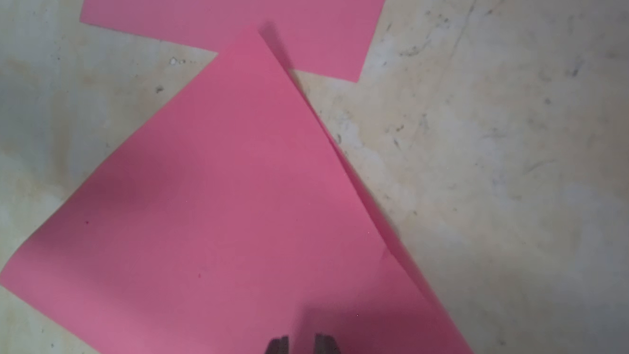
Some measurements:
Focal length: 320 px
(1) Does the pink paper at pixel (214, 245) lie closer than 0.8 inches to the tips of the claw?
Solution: No.
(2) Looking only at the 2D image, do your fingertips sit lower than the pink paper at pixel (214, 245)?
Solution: Yes.
